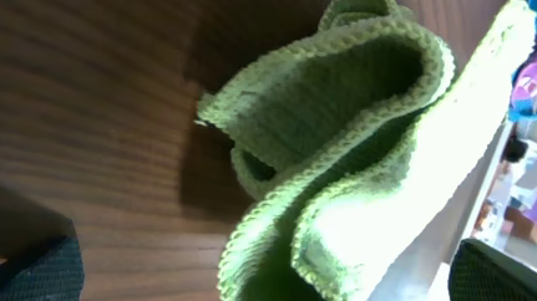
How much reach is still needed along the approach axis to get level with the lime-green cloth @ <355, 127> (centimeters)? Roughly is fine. around 1 cm
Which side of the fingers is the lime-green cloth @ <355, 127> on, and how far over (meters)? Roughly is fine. right by 0.02 m
